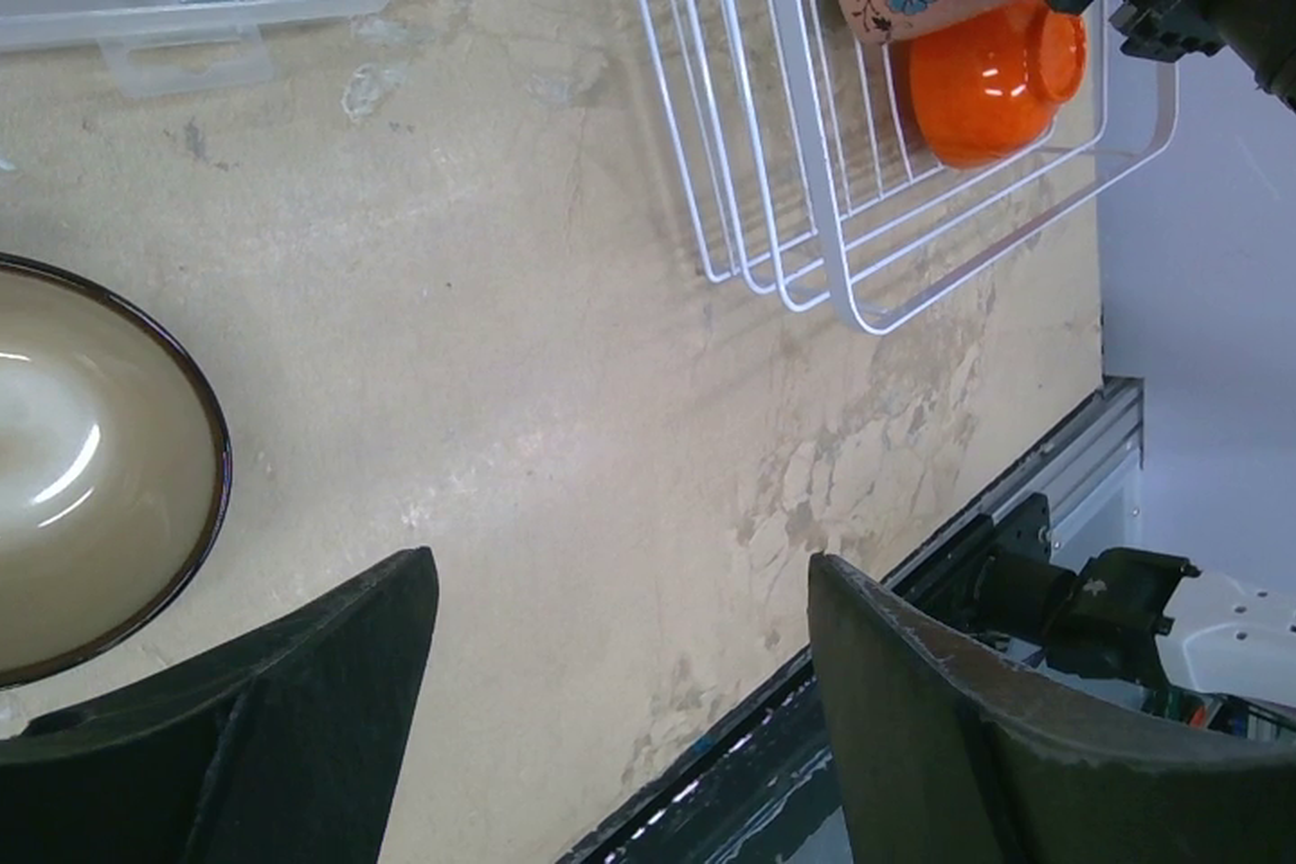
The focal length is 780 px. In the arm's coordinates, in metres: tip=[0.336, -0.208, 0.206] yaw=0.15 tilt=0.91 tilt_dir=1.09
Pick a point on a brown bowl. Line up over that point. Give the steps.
Brown bowl: pixel (56, 436)
Where the gripper would land: (338, 436)
Gap right in the picture ≈ -0.087 m
Gap up in the picture ≈ 0.008 m
Picture right, in the arm's axes = (cos(yaw), sin(yaw)) = (cos(0.15), sin(0.15)) = (0.989, 0.149)
Picture up, in the arm's axes = (-sin(yaw), cos(yaw)) = (-0.149, 0.989)
Move = gap right × picture right + gap up × picture up = -0.087 × (0.989, 0.149) + 0.008 × (-0.149, 0.989) = (-0.087, -0.005) m
New position = tip + move = (0.336, -0.208) + (-0.087, -0.005) = (0.249, -0.213) m
Distance to move = √((-0.087)² + (-0.005)²) = 0.087 m
Lined up already (within 0.02 m)? 0.087 ≥ 0.02, so no
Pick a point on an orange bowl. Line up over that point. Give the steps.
Orange bowl: pixel (994, 71)
Where the gripper would land: (338, 436)
Gap right in the picture ≈ 0.325 m
Gap up in the picture ≈ 0.178 m
Picture right, in the arm's axes = (cos(yaw), sin(yaw)) = (cos(0.15), sin(0.15)) = (0.989, 0.149)
Picture up, in the arm's axes = (-sin(yaw), cos(yaw)) = (-0.149, 0.989)
Move = gap right × picture right + gap up × picture up = 0.325 × (0.989, 0.149) + 0.178 × (-0.149, 0.989) = (0.295, 0.224) m
New position = tip + move = (0.336, -0.208) + (0.295, 0.224) = (0.631, 0.016) m
Distance to move = √(0.295² + 0.224²) = 0.370 m
Lined up already (within 0.02 m)? 0.370 ≥ 0.02, so no
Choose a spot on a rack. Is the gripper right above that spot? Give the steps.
Rack: pixel (868, 252)
Where the gripper would land: (338, 436)
Gap right in the picture ≈ 0.314 m
Gap up in the picture ≈ 0.086 m
Picture right, in the arm's axes = (cos(yaw), sin(yaw)) = (cos(0.15), sin(0.15)) = (0.989, 0.149)
Picture up, in the arm's axes = (-sin(yaw), cos(yaw)) = (-0.149, 0.989)
Move = gap right × picture right + gap up × picture up = 0.314 × (0.989, 0.149) + 0.086 × (-0.149, 0.989) = (0.298, 0.132) m
New position = tip + move = (0.336, -0.208) + (0.298, 0.132) = (0.634, -0.076) m
Distance to move = √(0.298² + 0.132²) = 0.326 m
Lined up (within 0.02 m)? 0.326 ≥ 0.02, so no
